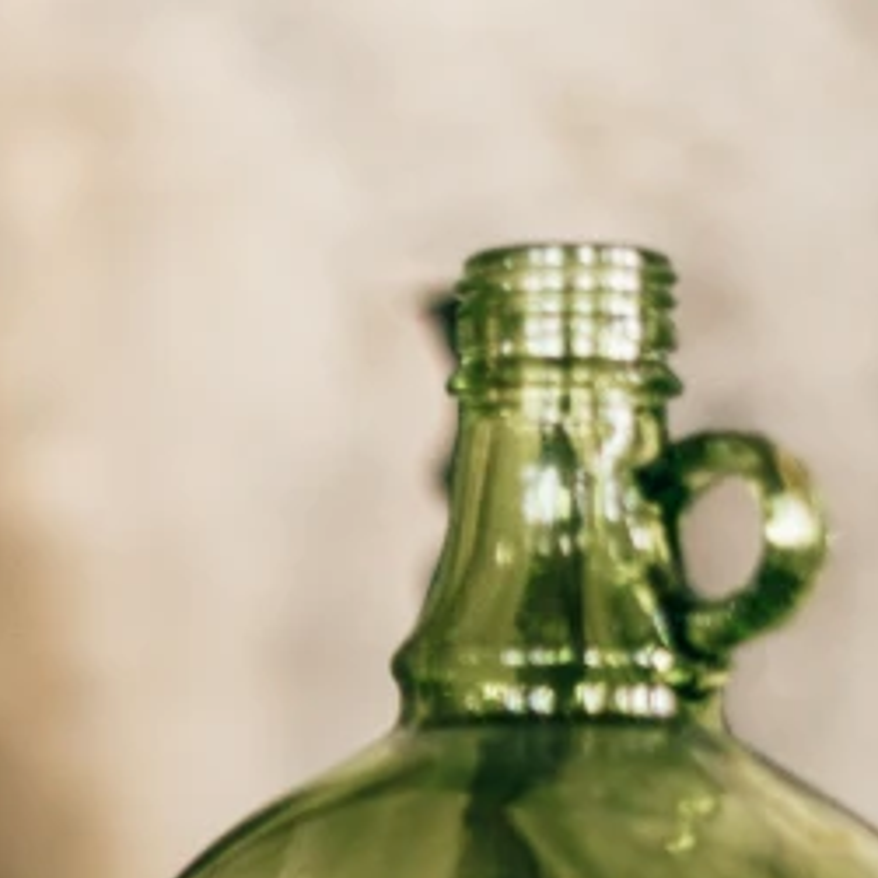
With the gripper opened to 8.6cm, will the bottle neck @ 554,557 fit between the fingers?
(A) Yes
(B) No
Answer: A
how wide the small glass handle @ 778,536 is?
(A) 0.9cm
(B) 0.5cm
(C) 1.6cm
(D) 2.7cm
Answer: D
